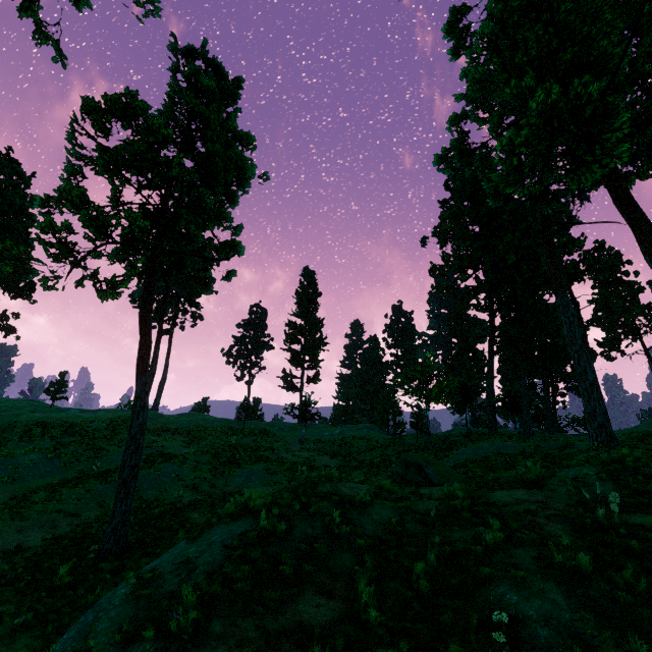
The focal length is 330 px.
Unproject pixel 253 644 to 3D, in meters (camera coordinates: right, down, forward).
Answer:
(-1.04, 4.54, 4.65)

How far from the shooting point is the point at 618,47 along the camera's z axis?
12.3 m

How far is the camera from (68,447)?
21.8 m

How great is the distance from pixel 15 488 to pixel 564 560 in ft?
77.9

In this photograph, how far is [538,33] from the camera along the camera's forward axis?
1088 cm

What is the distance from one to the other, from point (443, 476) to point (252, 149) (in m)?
18.0

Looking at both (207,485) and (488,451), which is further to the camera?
(488,451)

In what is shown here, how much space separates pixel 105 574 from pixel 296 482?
598 centimetres

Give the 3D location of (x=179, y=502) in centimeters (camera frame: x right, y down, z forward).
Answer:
(-674, 815, 1502)

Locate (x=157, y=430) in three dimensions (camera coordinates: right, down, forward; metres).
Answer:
(-16.74, 10.37, 32.38)

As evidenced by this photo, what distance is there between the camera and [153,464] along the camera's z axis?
67.6ft

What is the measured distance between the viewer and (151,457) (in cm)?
2220

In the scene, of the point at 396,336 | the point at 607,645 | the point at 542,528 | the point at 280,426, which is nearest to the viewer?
the point at 607,645

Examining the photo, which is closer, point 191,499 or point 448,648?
point 448,648

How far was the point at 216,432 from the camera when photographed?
33969 mm

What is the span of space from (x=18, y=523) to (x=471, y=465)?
2150 centimetres

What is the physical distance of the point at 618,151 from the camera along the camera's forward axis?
8.85 m

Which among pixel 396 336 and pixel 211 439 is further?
pixel 396 336

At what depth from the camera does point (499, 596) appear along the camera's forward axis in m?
5.23

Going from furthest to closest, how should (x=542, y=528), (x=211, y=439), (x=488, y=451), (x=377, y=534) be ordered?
(x=211, y=439)
(x=488, y=451)
(x=377, y=534)
(x=542, y=528)

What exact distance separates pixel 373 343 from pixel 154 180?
56.5 m

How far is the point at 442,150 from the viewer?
556 inches

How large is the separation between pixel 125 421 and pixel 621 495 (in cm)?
3451
